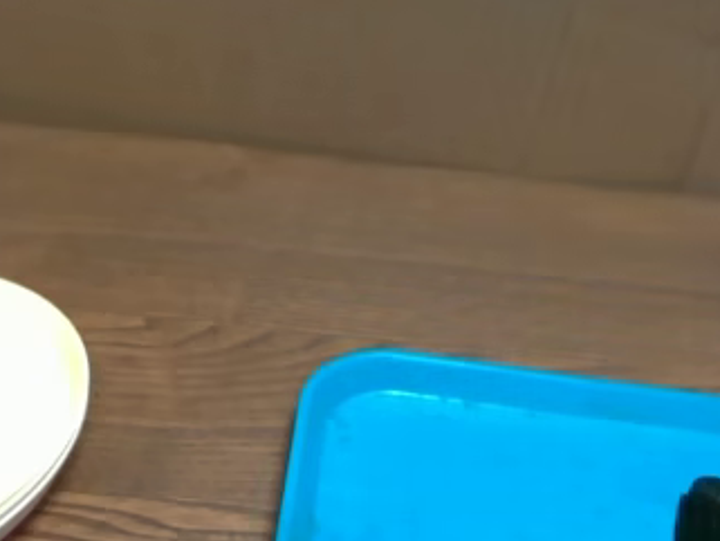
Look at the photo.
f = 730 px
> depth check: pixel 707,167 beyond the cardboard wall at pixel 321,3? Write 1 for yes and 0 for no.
1
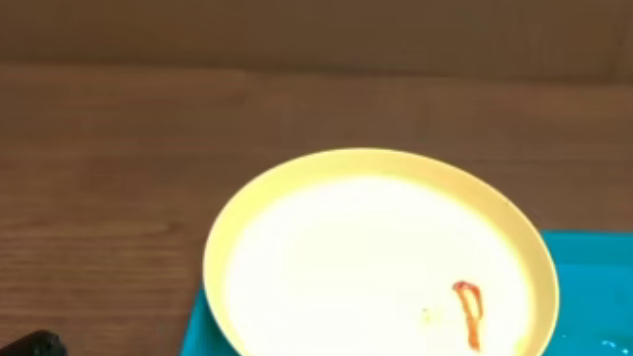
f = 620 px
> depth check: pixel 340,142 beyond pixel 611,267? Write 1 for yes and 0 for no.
1
